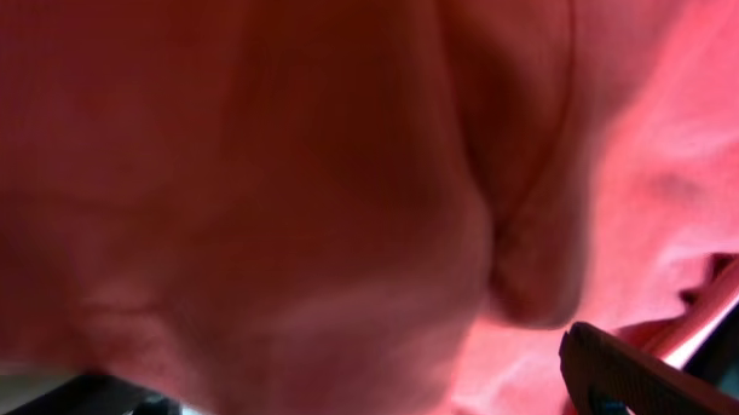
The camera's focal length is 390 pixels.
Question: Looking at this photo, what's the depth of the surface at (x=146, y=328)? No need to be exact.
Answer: It's about 9 centimetres away.

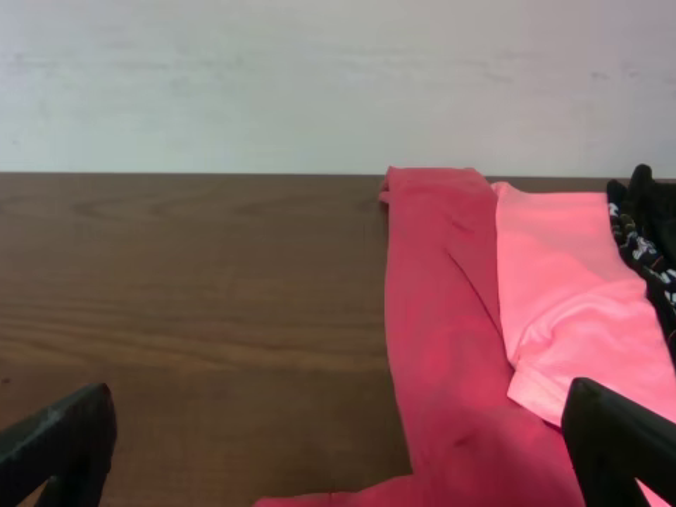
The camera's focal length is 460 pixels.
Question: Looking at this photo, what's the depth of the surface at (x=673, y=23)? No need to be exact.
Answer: It's about 50 centimetres away.

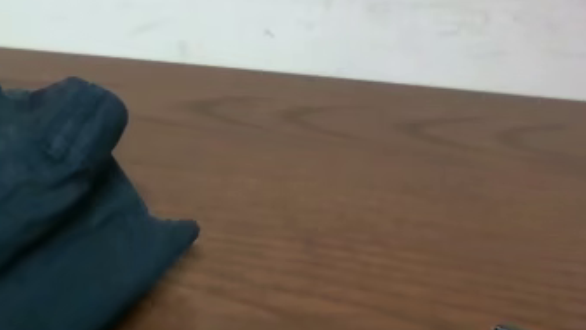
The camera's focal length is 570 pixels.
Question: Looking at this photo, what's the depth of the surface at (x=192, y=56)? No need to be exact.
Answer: It's about 61 centimetres away.

